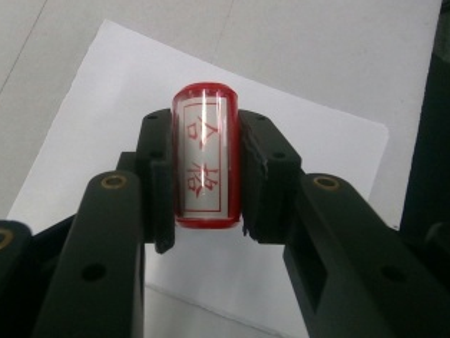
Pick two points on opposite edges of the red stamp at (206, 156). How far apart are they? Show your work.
Physical span: about 4.7 cm
Endpoints: (206, 82), (206, 228)
Span in the image = 228 - 82 = 146 px
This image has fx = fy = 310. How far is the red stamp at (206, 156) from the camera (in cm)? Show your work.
Distance from the camera = focal length * physical span / span in the image = 310 * 4.7 / 146 = 10.0 cm
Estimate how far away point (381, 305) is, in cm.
4.7
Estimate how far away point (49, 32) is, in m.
0.155
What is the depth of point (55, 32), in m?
0.155
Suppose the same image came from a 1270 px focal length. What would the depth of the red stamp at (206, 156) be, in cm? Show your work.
Distance from the camera = focal length * physical span / span in the image = 1270 * 4.7 / 146 = 40.9 cm
